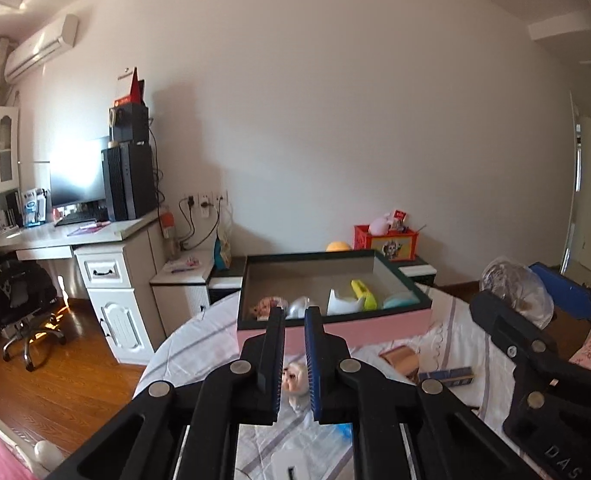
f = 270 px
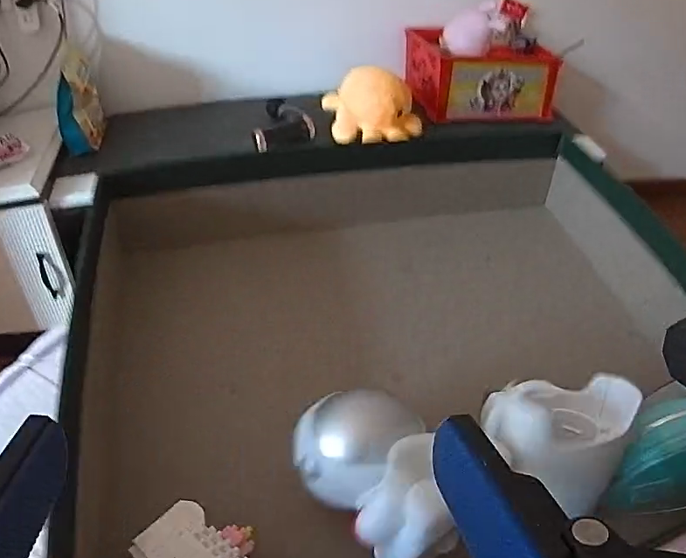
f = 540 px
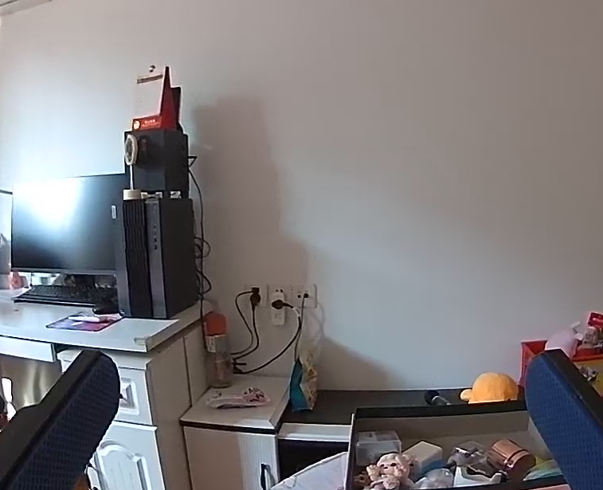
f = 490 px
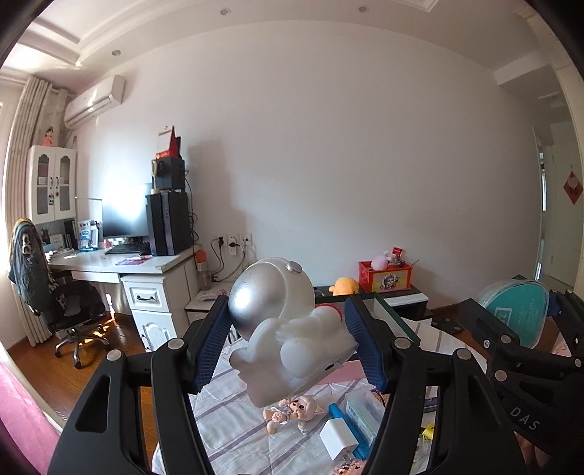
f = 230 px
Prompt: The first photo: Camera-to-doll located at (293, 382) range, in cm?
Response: It's about 25.6 cm away.

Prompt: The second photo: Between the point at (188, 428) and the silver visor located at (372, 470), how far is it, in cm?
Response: About 8.6 cm.

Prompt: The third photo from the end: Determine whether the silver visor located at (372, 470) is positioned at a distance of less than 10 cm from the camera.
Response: no

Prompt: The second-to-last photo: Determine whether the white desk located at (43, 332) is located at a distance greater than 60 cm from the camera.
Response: yes

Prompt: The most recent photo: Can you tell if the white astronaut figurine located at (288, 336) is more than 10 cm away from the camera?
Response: no

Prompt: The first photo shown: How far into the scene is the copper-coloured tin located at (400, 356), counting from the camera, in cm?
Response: Roughly 27.0 cm.

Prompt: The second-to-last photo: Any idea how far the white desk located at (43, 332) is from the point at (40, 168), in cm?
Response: 89.3 cm or so.

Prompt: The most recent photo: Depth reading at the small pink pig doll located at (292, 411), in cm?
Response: 23.6 cm or so.

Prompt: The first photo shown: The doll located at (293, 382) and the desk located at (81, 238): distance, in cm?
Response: approx 114.7 cm

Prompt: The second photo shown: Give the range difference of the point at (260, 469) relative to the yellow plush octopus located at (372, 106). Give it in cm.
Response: About -80.1 cm.

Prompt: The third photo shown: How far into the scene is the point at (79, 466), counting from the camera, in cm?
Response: About 9.0 cm.

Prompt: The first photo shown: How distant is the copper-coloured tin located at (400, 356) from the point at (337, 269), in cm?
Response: That's roughly 30.4 cm.

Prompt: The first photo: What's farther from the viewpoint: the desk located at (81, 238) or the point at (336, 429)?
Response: Farther: the desk located at (81, 238)

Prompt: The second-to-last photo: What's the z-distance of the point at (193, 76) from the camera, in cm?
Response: It's roughly 173.0 cm from the lens.

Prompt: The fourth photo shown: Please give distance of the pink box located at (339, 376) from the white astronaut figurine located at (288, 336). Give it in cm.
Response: The distance is about 31.1 cm.

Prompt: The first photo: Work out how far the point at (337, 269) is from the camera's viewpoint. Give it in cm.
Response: Somewhere near 56.4 cm.

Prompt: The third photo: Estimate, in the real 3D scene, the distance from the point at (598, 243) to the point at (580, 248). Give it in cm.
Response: I get 7.8 cm.

